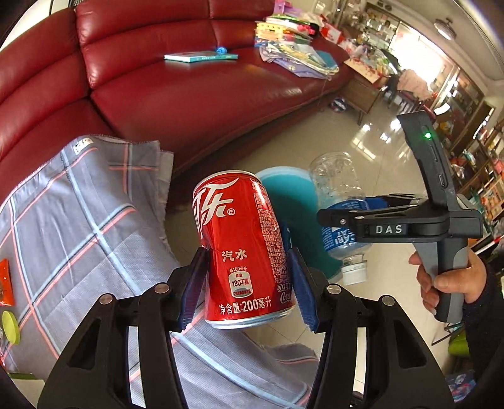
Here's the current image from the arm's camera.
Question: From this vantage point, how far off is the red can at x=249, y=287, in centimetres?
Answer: 8.8 cm.

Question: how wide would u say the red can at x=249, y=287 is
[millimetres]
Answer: 41 mm.

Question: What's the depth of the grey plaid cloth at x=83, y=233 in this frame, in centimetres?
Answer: 18.0 cm.

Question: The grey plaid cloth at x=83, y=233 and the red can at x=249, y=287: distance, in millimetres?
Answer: 228 mm.

